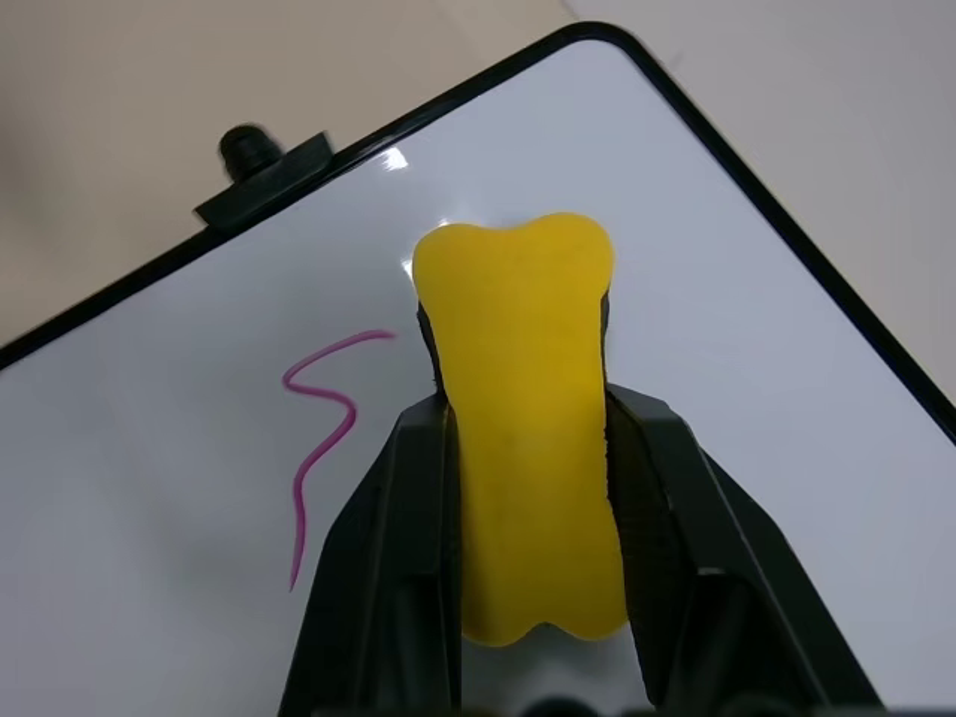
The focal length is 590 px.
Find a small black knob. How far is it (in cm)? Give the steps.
Position in the image: (247, 150)
Edges: (224, 162), (270, 136)
Size in the image = √((270 - 224)² + (162 - 136)²) = 53 px
Actual size ≈ 1.1 cm
Depth = focal length · actual size / size in the image = 590 · 1.1 / 53 = 12.2 cm
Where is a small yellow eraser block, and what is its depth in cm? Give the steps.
Position in the image: (510, 298)
Edges: (510, 229), (536, 624)
Size in the image = √((536 - 510)² + (624 - 229)²) = 396 px
Actual size ≈ 6.3 cm
Depth = focal length · actual size / size in the image = 590 · 6.3 / 396 = 9.4 cm
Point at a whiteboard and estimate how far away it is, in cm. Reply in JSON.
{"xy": [154, 436], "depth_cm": 11.4}
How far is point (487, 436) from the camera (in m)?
0.092
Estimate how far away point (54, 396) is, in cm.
11.6
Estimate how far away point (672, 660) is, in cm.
6.9
